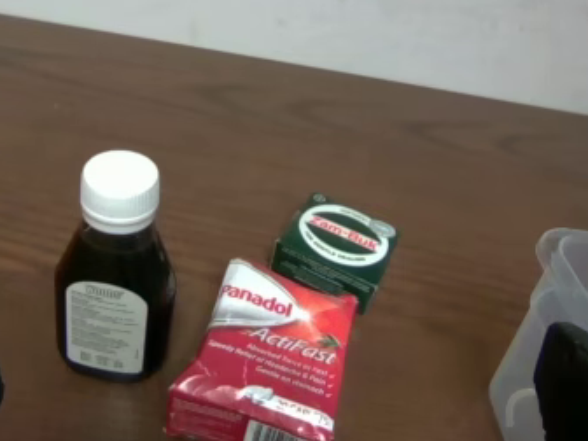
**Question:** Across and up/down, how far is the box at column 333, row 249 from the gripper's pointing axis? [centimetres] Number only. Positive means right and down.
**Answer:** [4.6, 12.3]

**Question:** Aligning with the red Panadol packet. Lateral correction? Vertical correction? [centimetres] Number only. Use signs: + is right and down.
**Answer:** [0.1, 12.0]

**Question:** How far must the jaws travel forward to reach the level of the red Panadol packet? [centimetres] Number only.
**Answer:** 9.8

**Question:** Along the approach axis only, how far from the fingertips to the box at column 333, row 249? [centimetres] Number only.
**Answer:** 20.2

